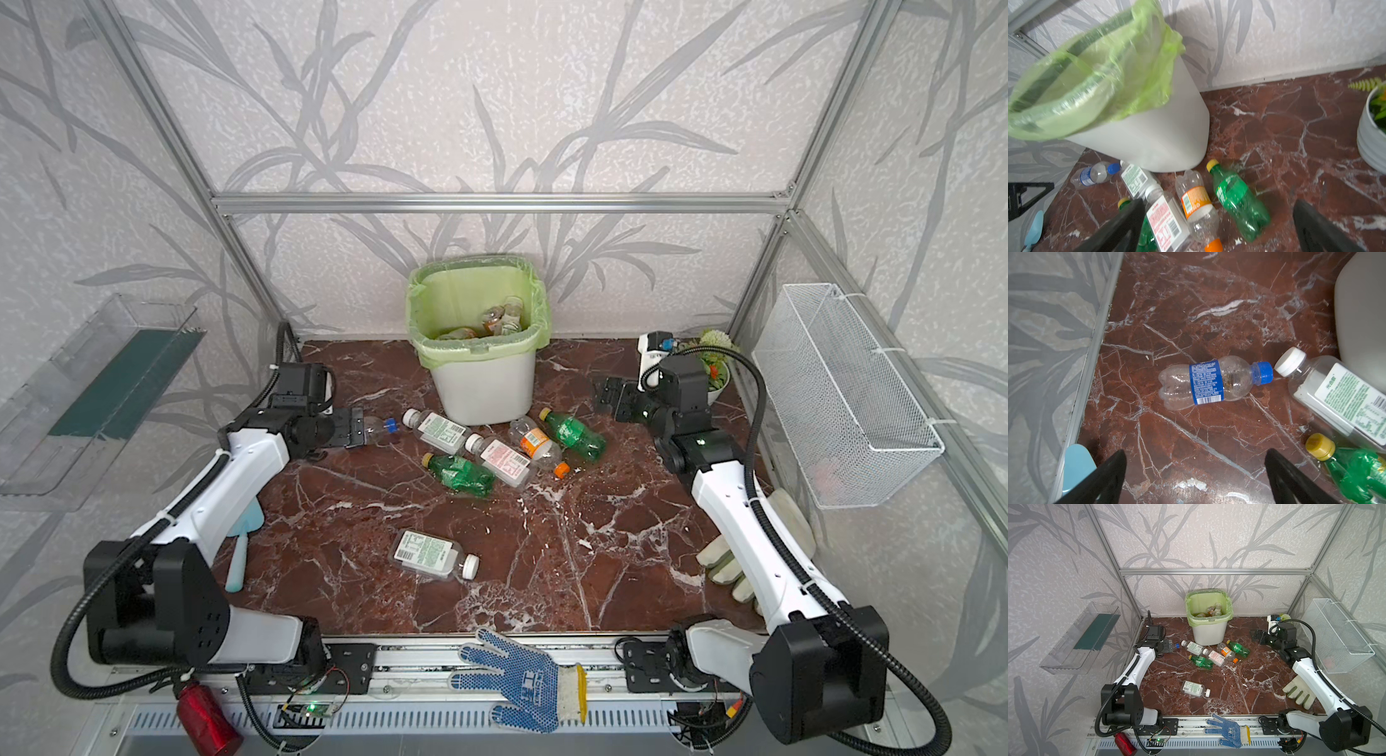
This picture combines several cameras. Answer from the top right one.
How far apart sideways are the gripper tips and the flower pot located at 1384,151, and in what direction? Tell me briefly.
=> Estimate: 24.0 centimeters right.
How far ahead of your fingertips is the flower pot located at 1384,151, counting only the way the gripper faces? Tell me briefly.
=> The flower pot located at 1384,151: 10.8 centimeters.
